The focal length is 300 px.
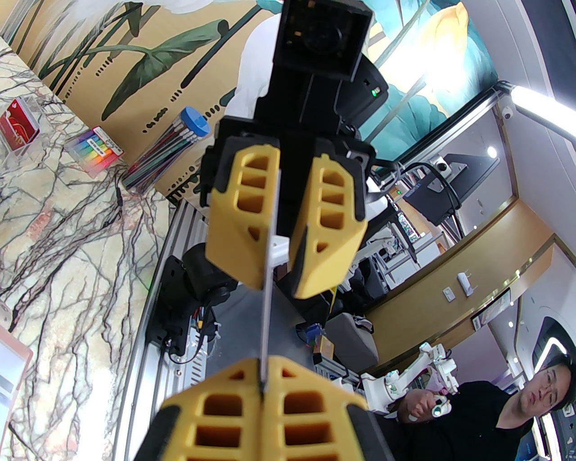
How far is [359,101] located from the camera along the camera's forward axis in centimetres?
21.5

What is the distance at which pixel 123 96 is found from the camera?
0.590m

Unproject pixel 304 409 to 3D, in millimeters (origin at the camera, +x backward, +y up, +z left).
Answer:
(-71, -52, -12)

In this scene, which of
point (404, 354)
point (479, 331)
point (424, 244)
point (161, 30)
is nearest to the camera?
point (161, 30)

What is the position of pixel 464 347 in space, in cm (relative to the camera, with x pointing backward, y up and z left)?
(-297.0, -167.4, -269.4)

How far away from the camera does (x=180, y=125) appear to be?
0.511m

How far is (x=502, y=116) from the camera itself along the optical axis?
6.269 ft

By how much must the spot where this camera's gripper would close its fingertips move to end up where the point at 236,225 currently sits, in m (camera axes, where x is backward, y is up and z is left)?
(-0.017, 0.044, 0.003)

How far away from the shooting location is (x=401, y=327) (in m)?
2.856

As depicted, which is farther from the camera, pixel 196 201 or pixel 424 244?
pixel 424 244

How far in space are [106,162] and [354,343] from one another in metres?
2.691

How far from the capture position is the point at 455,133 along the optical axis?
25.12 inches

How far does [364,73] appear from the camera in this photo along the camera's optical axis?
196 mm

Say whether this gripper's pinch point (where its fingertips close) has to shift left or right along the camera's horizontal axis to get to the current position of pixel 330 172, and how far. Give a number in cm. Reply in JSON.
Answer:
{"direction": "right", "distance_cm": 3.7}

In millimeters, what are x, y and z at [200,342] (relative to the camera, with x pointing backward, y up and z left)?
(-480, -208, 103)

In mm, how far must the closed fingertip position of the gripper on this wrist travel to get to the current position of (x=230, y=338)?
502

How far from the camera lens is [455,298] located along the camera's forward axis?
8.406 feet

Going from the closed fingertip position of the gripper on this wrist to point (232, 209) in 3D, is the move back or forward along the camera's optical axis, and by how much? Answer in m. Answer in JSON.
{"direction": "forward", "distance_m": 0.020}

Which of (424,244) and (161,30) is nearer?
(161,30)

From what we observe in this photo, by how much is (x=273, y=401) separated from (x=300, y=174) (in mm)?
130

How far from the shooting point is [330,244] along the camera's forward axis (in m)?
0.109

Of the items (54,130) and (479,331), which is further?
(479,331)

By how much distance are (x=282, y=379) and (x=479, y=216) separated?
5562 mm

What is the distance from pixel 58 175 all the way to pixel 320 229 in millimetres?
492

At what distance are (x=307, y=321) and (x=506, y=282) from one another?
2.740 metres

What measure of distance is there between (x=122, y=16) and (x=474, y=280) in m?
3.409

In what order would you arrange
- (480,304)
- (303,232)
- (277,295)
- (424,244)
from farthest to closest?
(424,244)
(480,304)
(277,295)
(303,232)
